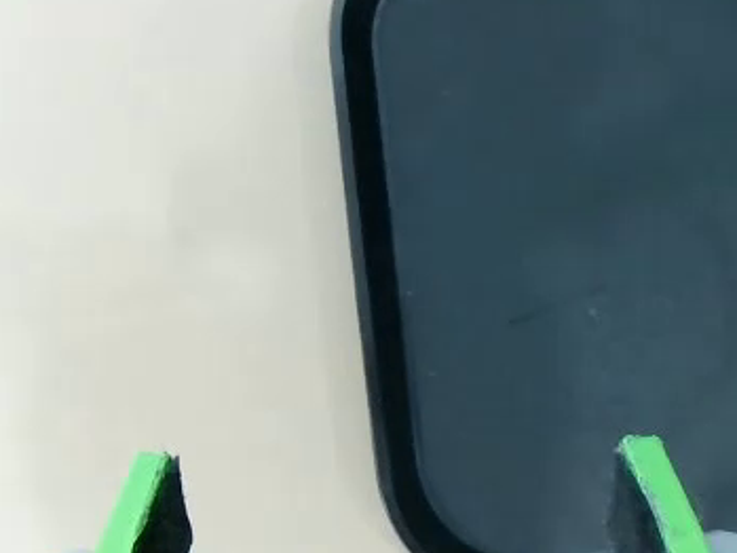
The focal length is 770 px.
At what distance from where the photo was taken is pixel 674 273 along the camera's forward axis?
262 mm

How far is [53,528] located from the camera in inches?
11.03

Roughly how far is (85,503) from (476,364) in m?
0.161

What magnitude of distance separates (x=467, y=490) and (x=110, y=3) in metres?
0.231

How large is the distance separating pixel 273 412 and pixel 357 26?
0.143 meters

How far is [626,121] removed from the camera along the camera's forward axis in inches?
10.37

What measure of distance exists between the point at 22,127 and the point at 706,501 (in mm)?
302

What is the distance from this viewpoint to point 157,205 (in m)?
0.277

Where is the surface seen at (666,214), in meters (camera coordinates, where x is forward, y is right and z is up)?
(0.262, 0.108, 0.022)

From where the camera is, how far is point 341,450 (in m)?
0.272

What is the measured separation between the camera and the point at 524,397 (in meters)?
0.265

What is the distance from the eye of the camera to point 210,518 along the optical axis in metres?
0.275

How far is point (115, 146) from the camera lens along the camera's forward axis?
27.9 cm

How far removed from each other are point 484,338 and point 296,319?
0.067 meters

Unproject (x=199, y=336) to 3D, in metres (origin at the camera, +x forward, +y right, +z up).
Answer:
(0.276, -0.062, -0.022)

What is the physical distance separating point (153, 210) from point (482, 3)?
0.144m

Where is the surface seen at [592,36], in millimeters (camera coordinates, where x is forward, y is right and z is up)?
(264, 82, 88)

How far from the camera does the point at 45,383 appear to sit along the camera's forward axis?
280mm
